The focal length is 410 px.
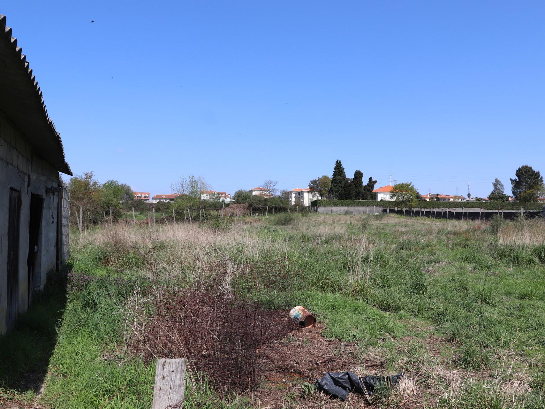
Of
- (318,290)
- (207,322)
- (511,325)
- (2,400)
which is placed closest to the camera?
(2,400)

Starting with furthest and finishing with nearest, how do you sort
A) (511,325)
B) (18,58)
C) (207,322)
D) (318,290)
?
1. (318,290)
2. (511,325)
3. (207,322)
4. (18,58)

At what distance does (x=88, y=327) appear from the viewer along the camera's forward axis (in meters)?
5.47

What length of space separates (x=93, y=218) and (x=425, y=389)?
24884 mm

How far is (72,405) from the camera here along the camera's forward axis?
11.7 ft

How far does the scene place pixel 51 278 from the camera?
7.70 meters

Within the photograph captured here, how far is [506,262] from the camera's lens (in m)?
11.2

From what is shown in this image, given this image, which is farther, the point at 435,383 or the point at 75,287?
the point at 75,287

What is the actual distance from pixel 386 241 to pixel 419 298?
7748 millimetres

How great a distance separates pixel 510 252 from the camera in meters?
11.7

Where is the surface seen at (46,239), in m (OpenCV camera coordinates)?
(-4.10, 0.63, 7.48)

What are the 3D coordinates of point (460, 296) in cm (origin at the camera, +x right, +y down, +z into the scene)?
(361, 176, 794)

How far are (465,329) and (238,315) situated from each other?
3432 mm

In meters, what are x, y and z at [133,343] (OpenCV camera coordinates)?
(-1.50, 1.50, 4.45)

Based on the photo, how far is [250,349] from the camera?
4.48 m

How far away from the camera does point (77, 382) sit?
396 centimetres

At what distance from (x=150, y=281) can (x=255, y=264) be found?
2132 mm

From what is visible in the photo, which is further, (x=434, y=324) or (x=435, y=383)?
(x=434, y=324)

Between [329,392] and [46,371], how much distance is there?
115 inches

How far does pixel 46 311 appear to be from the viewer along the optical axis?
19.6 feet

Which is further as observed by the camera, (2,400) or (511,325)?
(511,325)

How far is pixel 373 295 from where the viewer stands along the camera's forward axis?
25.7 ft

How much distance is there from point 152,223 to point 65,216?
11.0 metres
